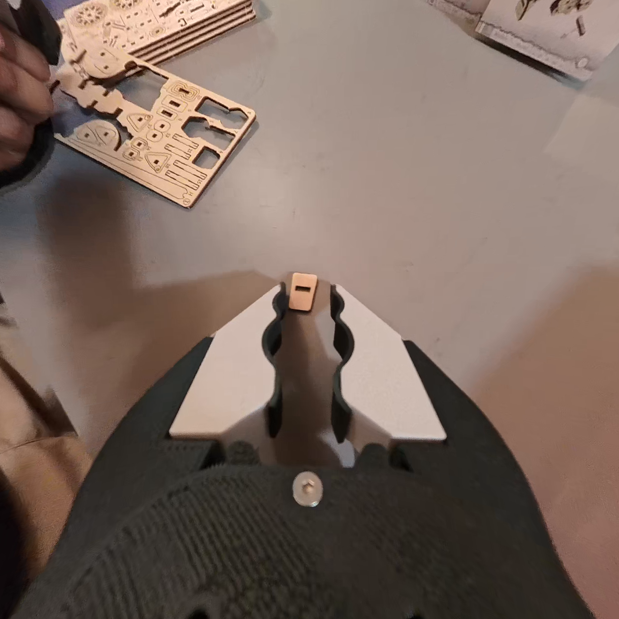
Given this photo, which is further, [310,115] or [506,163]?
[310,115]

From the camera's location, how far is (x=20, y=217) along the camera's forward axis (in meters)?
0.191

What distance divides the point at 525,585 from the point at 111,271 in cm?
22.2

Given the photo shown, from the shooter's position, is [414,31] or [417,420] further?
[414,31]

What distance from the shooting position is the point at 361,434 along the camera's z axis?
7.0 cm

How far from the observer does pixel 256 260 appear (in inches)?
6.55

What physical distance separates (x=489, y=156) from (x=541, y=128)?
0.041 metres

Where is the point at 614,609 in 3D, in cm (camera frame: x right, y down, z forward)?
(12.7, 12.5, 10.8)

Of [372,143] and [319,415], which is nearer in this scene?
[319,415]

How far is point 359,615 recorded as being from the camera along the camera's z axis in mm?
37

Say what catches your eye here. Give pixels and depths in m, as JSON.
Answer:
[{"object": "booklet", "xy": [535, 36], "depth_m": 0.180}, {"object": "punched-out wooden parts sheet", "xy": [161, 140], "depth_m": 0.191}, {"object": "grey table", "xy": [418, 201], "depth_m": 0.168}]

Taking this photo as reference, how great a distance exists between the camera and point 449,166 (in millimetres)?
173

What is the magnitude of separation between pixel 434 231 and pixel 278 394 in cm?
14.3

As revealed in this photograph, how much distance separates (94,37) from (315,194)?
247 mm

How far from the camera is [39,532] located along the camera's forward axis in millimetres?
195

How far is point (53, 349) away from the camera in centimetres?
16.1

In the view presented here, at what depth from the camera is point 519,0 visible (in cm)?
17.7

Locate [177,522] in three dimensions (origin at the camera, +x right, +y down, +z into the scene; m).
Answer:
(-0.023, 0.037, 0.045)
